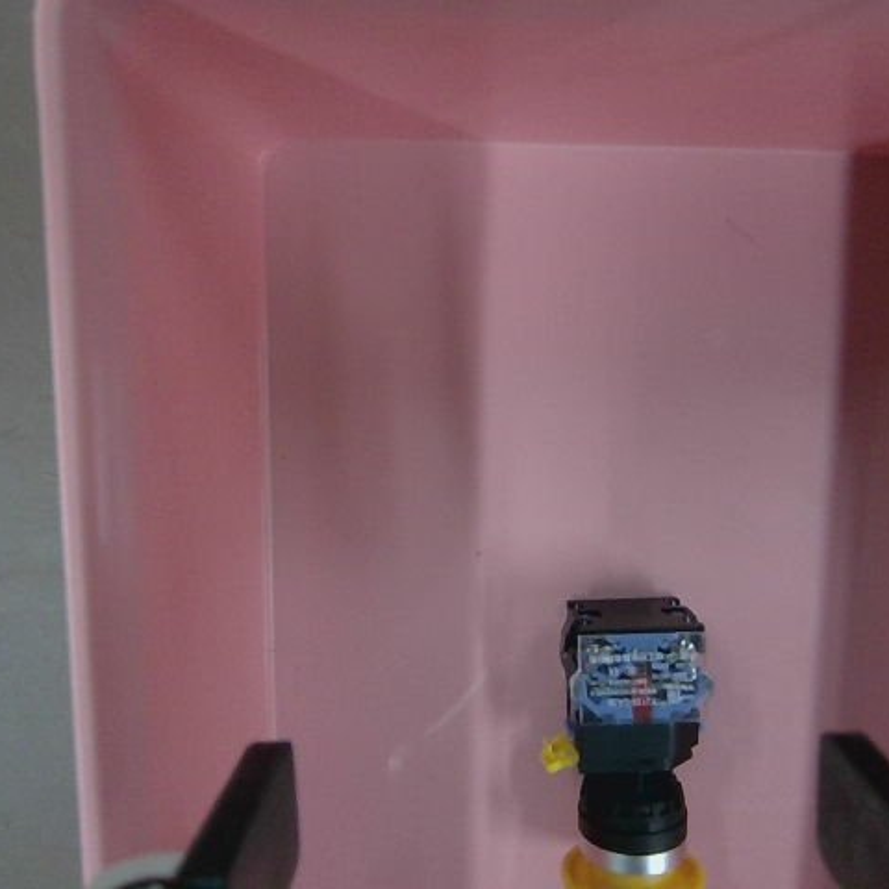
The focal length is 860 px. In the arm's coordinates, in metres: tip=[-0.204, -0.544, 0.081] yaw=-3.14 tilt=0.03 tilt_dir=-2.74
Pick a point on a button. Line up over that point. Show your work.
Button: pixel (636, 732)
Spot straight below the gripper: (524, 627)
Offset right in the picture ≈ 0.025 m
Offset up in the picture ≈ -0.018 m
Picture right, in the arm's axes = (cos(yaw), sin(yaw)) = (cos(-3.14), sin(-3.14)) = (-1.000, -0.002)
Picture up, in the arm's axes = (-sin(yaw), cos(yaw)) = (0.002, -1.000)
Move = offset right × picture right + offset up × picture up = 0.025 × (-1.000, -0.002) + (-0.018) × (0.002, -1.000) = (-0.025, 0.018) m
Target = tip + move = (-0.204, -0.544) + (-0.025, 0.018) = (-0.229, -0.526) m
Length of the move = √((-0.025)² + 0.018²) = 0.031 m
Already lined up (within 0.02 m)? 0.031 ≥ 0.02, so no
